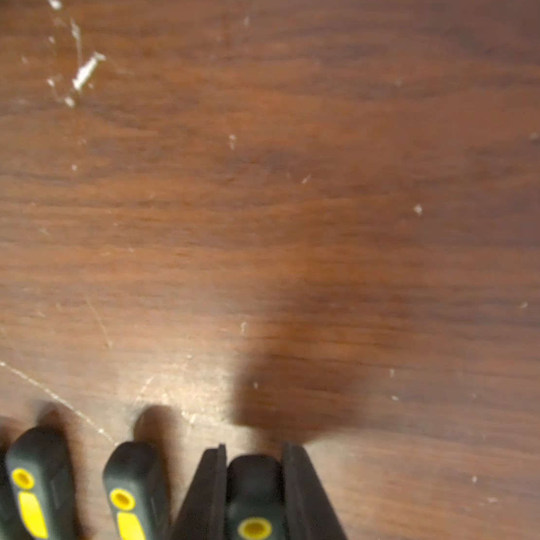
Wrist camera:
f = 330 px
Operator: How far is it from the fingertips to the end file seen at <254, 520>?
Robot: Approximately 19 millimetres.
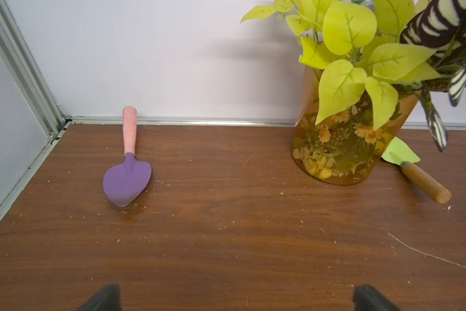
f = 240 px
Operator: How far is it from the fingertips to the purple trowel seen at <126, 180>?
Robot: Approximately 325 millimetres.
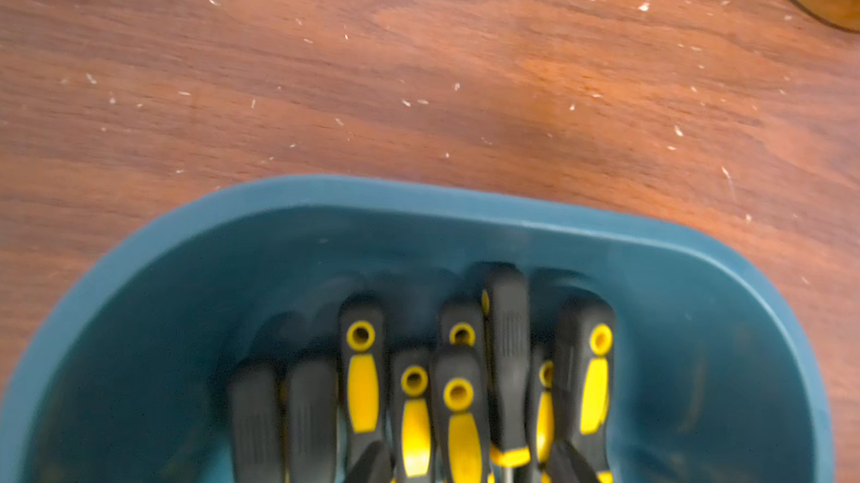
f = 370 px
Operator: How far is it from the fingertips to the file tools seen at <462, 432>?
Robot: Approximately 15 millimetres.
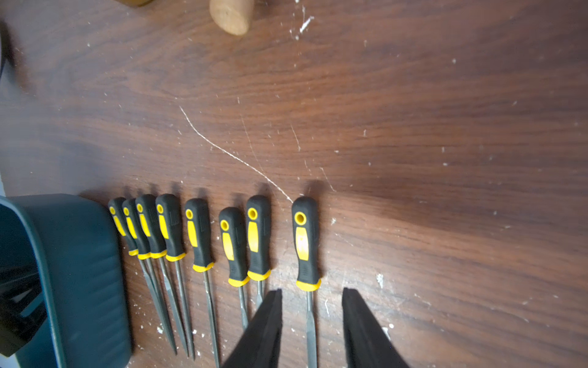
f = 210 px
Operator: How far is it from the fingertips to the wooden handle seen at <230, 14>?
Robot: Approximately 150 millimetres.
